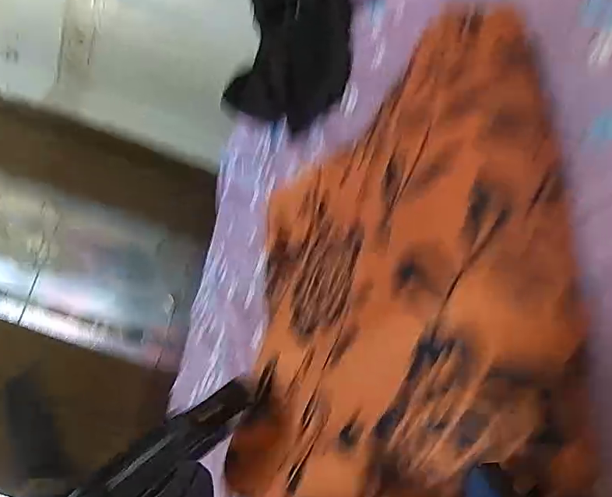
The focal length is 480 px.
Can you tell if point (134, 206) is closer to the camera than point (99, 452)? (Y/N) N
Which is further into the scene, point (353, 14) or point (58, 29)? point (58, 29)
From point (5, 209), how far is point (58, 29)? roughly 48.5 cm
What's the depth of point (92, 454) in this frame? roughly 103.8 cm
